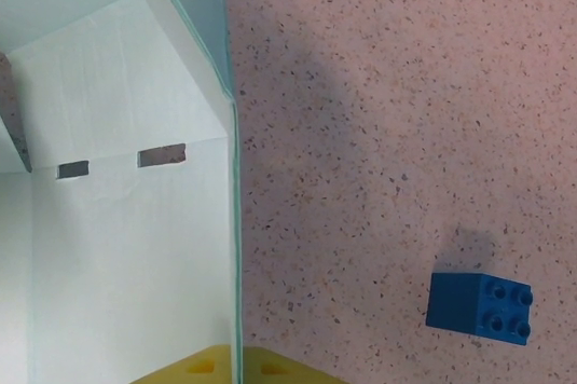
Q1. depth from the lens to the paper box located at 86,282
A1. Its depth is about 15.8cm.

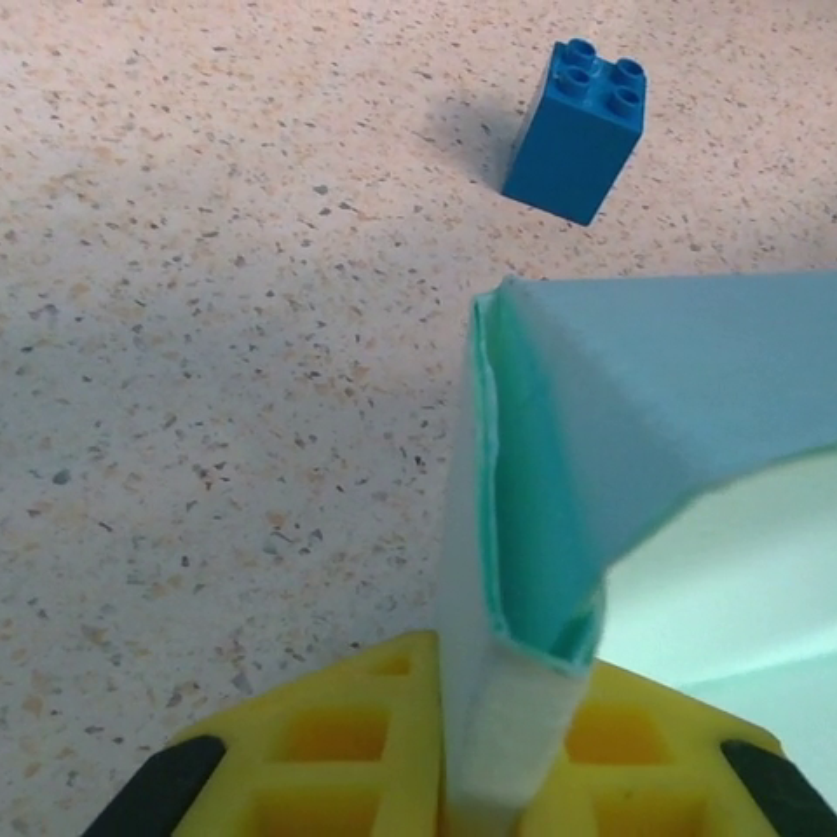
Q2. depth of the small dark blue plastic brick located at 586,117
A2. Its depth is about 19.6cm.

